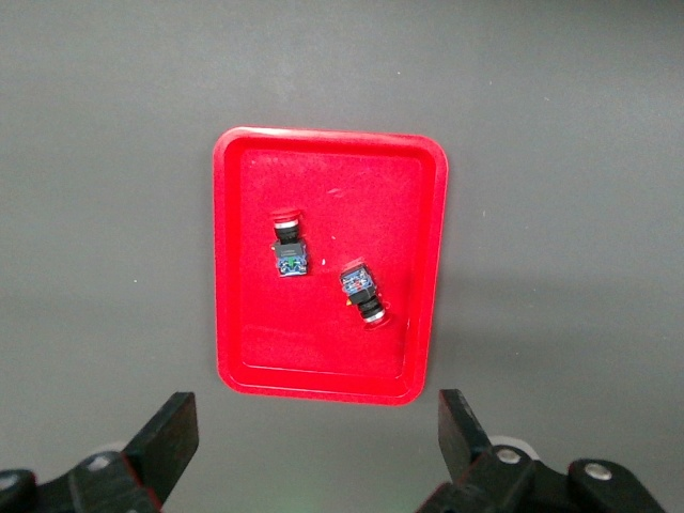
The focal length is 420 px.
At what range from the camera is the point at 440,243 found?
504 millimetres

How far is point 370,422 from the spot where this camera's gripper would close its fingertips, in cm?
43.4

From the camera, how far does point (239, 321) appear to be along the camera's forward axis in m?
0.542

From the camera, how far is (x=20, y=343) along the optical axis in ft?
1.867

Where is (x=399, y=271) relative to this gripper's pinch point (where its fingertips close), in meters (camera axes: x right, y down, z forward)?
(0.077, -0.049, 0.351)

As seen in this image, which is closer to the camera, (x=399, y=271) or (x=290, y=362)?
(x=399, y=271)

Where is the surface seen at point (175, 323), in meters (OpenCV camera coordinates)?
(-0.226, 0.083, 0.549)

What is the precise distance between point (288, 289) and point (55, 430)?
414mm

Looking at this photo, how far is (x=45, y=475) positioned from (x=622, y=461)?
828 mm

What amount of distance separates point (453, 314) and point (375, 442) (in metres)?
0.213

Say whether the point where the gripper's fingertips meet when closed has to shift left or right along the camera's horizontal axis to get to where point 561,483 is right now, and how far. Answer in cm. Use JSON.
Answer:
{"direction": "right", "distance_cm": 6.4}

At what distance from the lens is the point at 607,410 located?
0.541 metres

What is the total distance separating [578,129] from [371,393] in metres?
0.400

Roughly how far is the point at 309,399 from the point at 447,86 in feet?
1.411

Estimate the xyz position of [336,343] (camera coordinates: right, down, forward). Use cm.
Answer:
(-1.2, 10.8, 54.2)

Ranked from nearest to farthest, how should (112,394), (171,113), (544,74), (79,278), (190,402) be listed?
(190,402)
(544,74)
(171,113)
(79,278)
(112,394)

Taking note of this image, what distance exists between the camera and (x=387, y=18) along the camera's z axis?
0.452 metres

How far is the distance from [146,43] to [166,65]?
0.104 feet

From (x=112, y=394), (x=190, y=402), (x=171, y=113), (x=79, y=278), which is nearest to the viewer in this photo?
(x=190, y=402)

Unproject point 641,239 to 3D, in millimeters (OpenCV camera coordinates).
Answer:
(353, -25, 489)

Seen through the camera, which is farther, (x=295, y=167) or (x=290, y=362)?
(x=290, y=362)

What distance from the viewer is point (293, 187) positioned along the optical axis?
1.638ft

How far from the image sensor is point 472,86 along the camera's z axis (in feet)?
1.516

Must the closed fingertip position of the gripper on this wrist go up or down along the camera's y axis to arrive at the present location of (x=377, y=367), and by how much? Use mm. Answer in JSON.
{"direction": "down", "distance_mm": 77}

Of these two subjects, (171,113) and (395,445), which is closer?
(171,113)

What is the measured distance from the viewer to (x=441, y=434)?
14.5 centimetres

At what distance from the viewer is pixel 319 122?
48.1 centimetres
